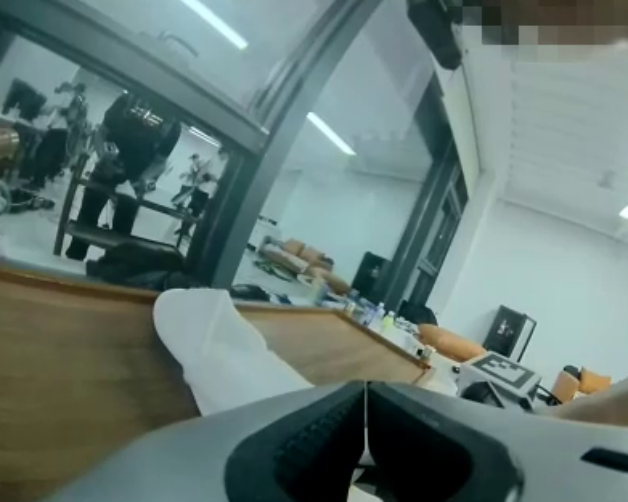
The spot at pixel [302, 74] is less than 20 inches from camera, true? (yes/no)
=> No.
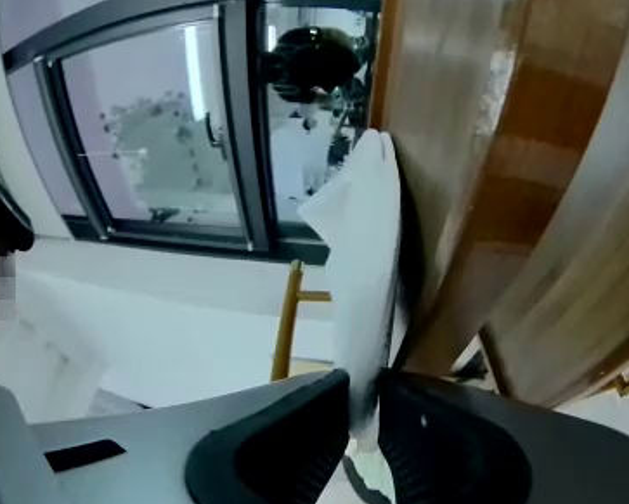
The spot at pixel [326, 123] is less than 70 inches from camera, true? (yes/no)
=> Yes.
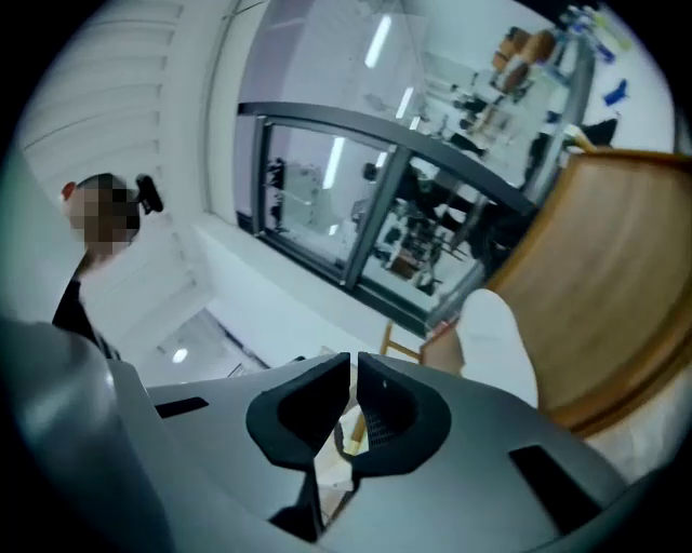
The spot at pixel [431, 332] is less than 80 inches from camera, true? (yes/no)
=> Yes.
